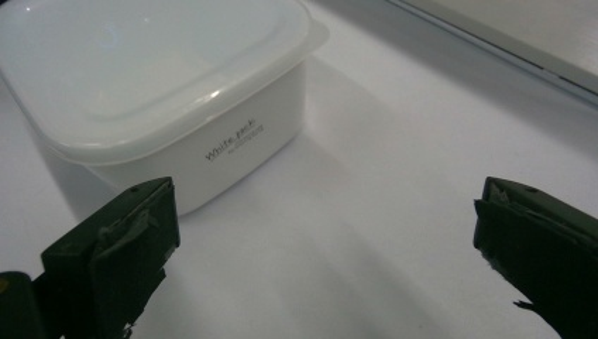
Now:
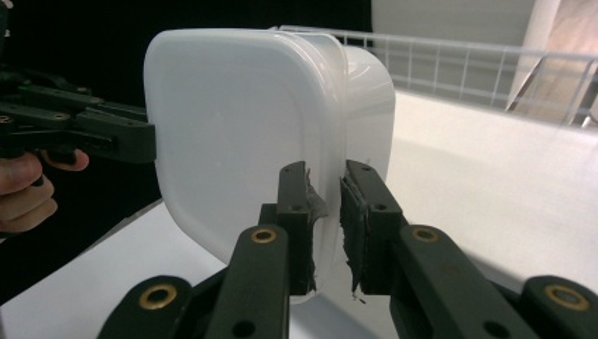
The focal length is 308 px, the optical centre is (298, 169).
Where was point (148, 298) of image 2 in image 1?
on the gripper
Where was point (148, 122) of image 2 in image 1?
moved
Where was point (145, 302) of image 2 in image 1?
on the gripper
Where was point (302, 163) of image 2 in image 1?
moved
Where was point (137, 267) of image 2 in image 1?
out of view
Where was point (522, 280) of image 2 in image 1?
out of view
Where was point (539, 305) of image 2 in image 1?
on the gripper
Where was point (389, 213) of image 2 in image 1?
on the gripper
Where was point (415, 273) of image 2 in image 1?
on the gripper
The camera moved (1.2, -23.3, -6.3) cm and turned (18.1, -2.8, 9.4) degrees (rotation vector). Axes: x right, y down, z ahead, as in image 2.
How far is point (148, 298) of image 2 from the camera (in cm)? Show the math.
In image 1: it moves with the camera, so can't triangulate
Depth ≈ 5.3 cm
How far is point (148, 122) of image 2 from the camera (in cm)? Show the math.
In image 1: it moved, so can't triangulate
Depth ≈ 19.1 cm
